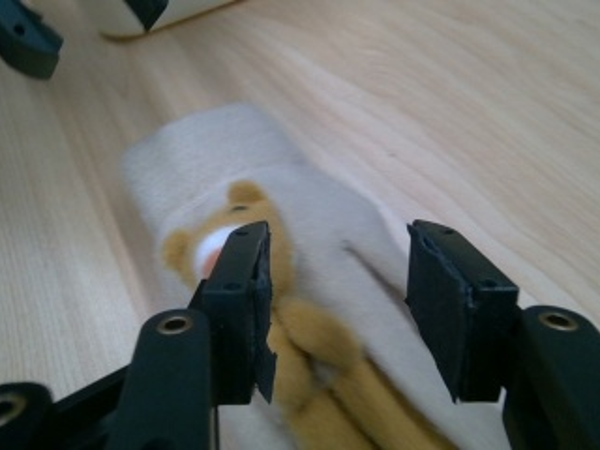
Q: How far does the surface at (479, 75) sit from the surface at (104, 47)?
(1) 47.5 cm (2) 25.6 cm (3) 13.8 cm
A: 2
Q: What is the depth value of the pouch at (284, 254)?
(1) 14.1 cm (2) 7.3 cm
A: 1
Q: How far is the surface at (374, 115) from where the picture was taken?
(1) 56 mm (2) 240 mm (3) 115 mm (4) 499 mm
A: 2
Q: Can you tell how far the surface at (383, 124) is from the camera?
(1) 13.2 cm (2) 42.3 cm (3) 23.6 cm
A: 3
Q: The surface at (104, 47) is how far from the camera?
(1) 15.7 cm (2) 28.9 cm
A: 2
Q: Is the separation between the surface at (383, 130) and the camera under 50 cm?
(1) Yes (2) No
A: 1
